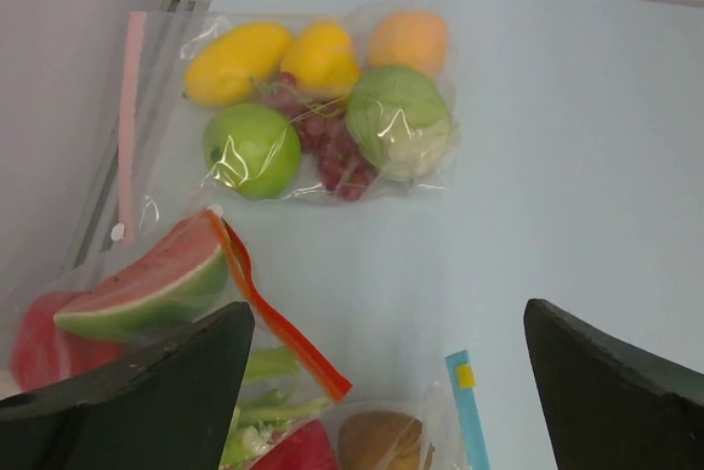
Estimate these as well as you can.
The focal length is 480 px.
The real-world length of the yellow fruit @ (x=238, y=60) comes to approximately 10.1 centimetres.
The estimated width of the yellow fruit @ (x=238, y=60) is 4.8 centimetres.
The direct distance between the yellow fruit @ (x=238, y=60) and the orange fruit @ (x=410, y=38) works out to 14.7 centimetres.
The camera's distance to the orange fruit @ (x=410, y=38) comes out to 40.2 centimetres.
